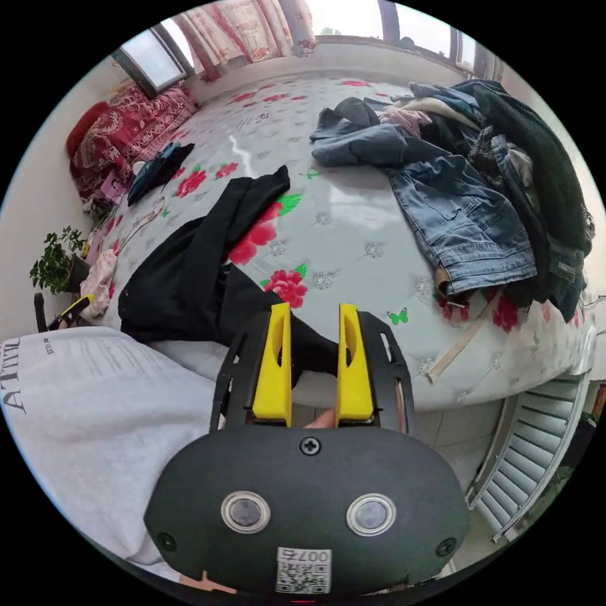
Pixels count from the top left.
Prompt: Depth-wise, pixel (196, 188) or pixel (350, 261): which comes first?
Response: Pixel (350, 261)

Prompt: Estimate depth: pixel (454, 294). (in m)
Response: ~0.256 metres

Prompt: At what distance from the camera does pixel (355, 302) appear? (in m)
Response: ~0.312 metres

